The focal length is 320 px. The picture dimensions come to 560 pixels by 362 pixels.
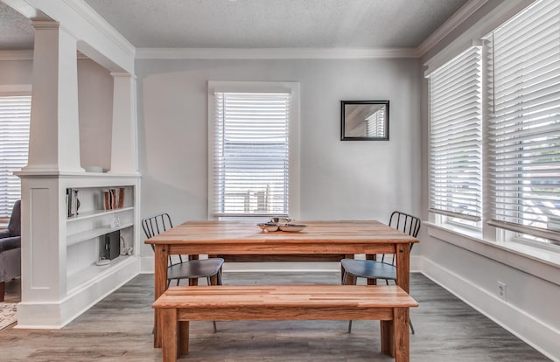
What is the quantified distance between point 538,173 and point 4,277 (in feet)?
15.0

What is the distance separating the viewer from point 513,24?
7.99 feet

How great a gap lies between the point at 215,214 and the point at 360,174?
1.89 metres

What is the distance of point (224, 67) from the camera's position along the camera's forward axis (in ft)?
13.2

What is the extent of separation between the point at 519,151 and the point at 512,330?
53.5 inches

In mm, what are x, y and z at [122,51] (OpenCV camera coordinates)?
(-1833, -1508, 3691)

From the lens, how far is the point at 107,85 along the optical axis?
13.1 feet

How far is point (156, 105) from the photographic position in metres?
4.00

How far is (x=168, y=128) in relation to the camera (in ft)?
13.2

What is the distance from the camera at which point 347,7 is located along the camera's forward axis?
3.01m

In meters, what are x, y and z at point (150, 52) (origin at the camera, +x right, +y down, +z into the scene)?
(-1.63, -1.61, 3.98)

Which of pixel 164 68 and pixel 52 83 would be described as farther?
pixel 164 68

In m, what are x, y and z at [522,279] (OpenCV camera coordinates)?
(1.79, 0.73, 2.35)

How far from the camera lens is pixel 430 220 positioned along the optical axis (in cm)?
382

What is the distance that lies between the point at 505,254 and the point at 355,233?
1199mm

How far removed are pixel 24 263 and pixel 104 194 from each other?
1070mm

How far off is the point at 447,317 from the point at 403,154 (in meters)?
2.02

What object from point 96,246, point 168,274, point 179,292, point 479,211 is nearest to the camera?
point 179,292

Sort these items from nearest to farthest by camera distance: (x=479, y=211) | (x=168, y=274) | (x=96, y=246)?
(x=168, y=274), (x=479, y=211), (x=96, y=246)

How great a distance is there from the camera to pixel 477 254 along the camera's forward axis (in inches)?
114

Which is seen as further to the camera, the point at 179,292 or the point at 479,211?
the point at 479,211

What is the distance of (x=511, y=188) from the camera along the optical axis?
2.49 metres

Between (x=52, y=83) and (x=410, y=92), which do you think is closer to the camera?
(x=52, y=83)
